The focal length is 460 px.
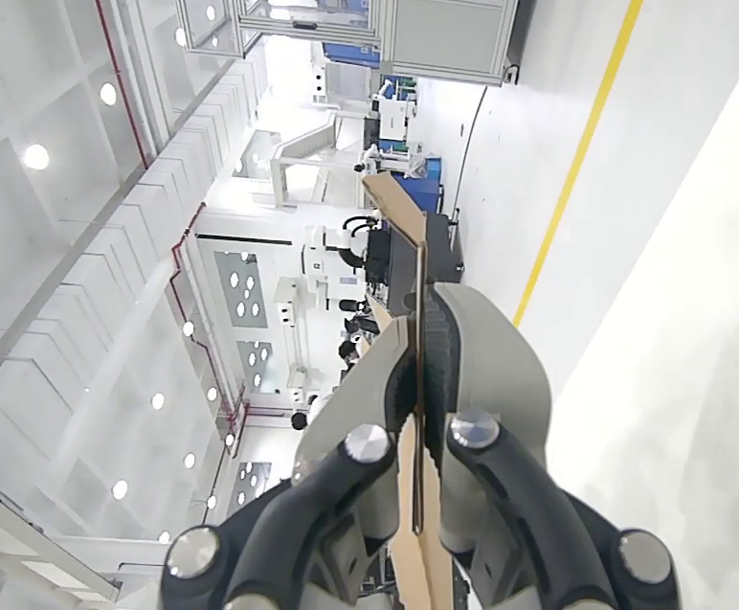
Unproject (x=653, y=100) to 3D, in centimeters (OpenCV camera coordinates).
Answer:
(87.4, -64.6, 129.3)

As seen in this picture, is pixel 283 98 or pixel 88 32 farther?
pixel 283 98

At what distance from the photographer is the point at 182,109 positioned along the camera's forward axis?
23.246 feet

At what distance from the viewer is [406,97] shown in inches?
250.42

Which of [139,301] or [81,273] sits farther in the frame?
[139,301]

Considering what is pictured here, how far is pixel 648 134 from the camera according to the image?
1.303 metres

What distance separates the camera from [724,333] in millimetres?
248

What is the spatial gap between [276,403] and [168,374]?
178.4 centimetres

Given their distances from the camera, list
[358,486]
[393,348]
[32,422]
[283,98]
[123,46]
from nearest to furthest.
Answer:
1. [358,486]
2. [393,348]
3. [32,422]
4. [123,46]
5. [283,98]

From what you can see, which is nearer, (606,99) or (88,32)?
(606,99)

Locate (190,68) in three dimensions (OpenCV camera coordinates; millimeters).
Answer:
(-2602, -3441, 7037)

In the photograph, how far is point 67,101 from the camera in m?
5.422

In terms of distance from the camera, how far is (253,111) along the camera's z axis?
27.365 feet

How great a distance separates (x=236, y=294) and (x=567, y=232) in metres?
7.169

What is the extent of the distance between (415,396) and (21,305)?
6.025 meters

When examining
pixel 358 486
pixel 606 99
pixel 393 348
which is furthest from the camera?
pixel 606 99

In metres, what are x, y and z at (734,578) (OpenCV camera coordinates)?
(0.210, 0.161, 0.222)

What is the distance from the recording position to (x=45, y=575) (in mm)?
4319

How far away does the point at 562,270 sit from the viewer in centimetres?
180.7

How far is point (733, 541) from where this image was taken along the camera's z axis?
22.6cm

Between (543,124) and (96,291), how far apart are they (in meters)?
4.978

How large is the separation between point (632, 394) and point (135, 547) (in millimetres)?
5747

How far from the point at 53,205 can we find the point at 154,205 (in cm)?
111.1
